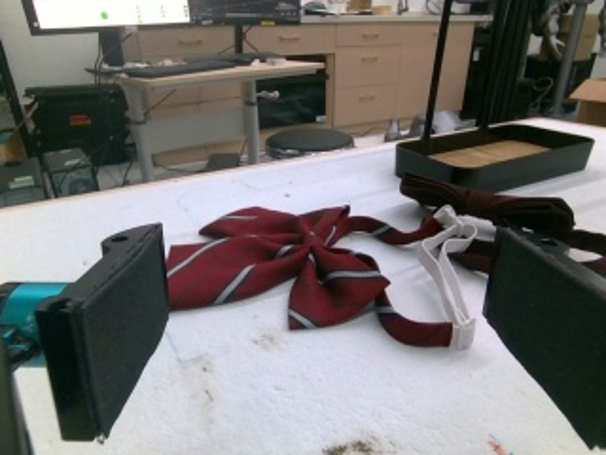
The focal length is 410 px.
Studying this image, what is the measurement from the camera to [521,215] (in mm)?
280

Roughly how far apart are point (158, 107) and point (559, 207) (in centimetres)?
256.7

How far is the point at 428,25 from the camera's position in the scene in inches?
122.02

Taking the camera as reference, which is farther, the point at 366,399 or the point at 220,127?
the point at 220,127

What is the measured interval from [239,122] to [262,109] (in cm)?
78.6

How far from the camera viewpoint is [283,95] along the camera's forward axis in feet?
9.345

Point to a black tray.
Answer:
(495, 158)

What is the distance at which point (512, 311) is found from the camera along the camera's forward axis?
0.308ft

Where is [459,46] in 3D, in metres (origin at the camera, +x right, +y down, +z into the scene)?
(1.243, -1.443, 3.313)

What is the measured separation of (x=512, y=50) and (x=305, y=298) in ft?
8.687

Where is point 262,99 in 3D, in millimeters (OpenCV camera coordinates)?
(-278, -867, 2778)

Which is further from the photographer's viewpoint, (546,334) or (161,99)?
(161,99)

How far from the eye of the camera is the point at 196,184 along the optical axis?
412 mm

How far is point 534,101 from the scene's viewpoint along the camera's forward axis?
3.430 meters

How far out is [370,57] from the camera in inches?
116.53

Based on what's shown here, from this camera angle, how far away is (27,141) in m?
2.369

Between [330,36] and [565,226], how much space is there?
9.083 ft

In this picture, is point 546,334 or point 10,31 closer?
point 546,334
